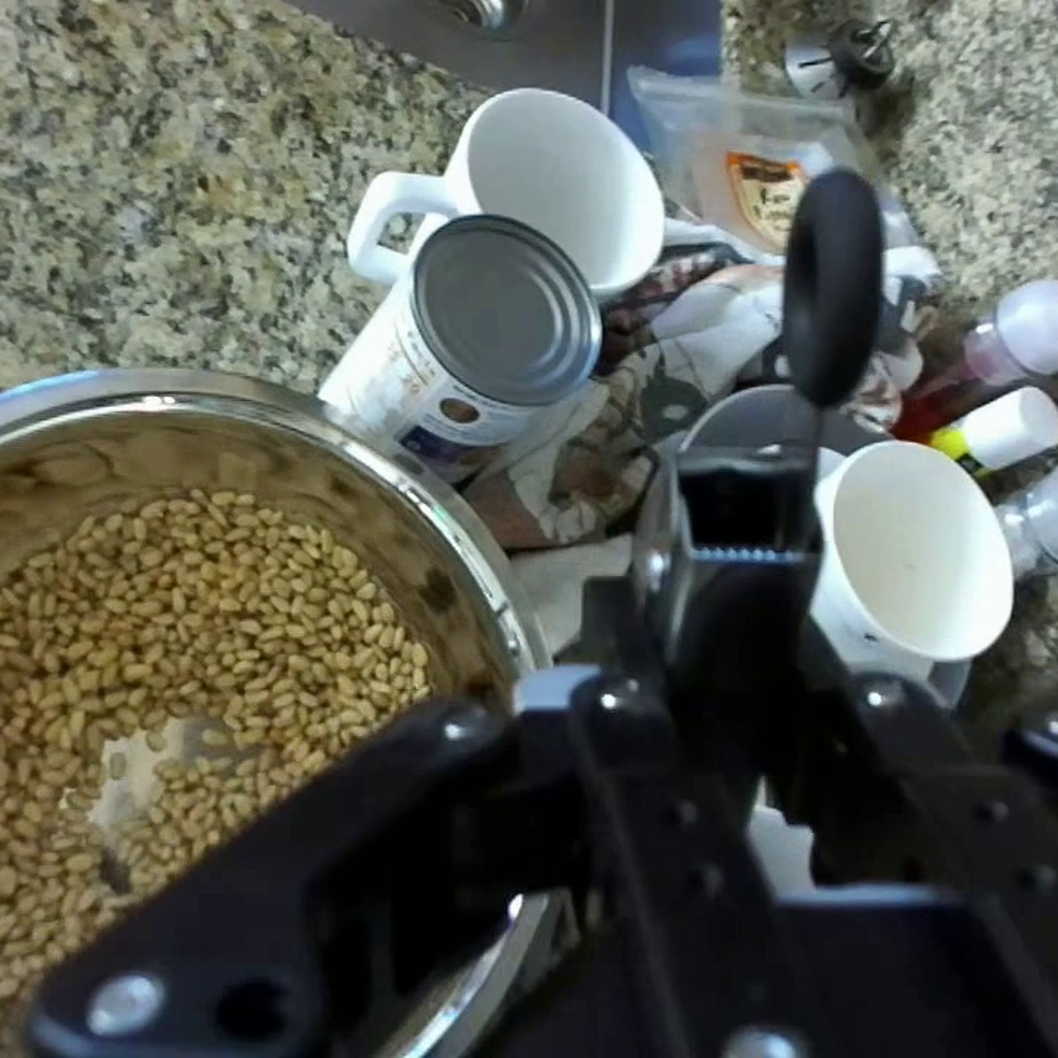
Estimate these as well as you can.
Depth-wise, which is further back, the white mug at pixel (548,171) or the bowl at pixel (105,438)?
the white mug
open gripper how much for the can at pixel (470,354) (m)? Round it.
0.07 m
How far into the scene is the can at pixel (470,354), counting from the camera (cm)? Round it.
37 cm
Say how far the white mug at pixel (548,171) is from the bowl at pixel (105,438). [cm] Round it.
21 cm
